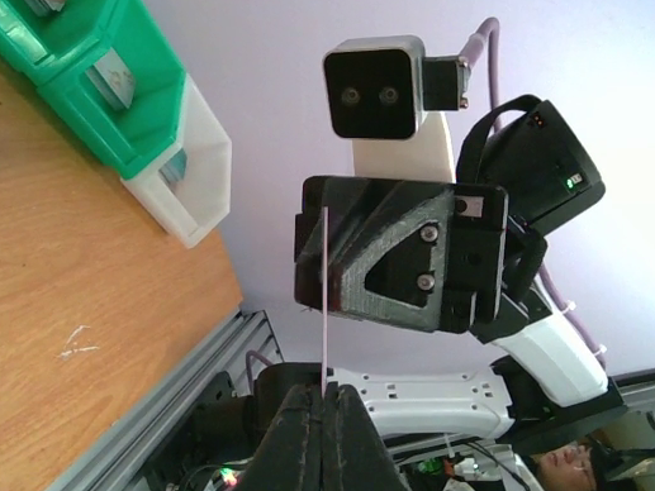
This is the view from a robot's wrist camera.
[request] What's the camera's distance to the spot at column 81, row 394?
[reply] Seen from the camera, the spot at column 81, row 394 lies at a depth of 394 mm.
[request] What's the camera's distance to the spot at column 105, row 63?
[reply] Seen from the camera, the spot at column 105, row 63 lies at a depth of 539 mm.
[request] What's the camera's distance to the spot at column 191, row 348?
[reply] Seen from the camera, the spot at column 191, row 348 lies at a depth of 580 mm.
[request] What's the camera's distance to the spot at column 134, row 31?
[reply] Seen from the camera, the spot at column 134, row 31 lies at a depth of 553 mm.
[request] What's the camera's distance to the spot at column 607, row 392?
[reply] Seen from the camera, the spot at column 607, row 392 lies at a depth of 468 mm.
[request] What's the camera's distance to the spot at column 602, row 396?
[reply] Seen from the camera, the spot at column 602, row 396 lies at a depth of 469 mm.
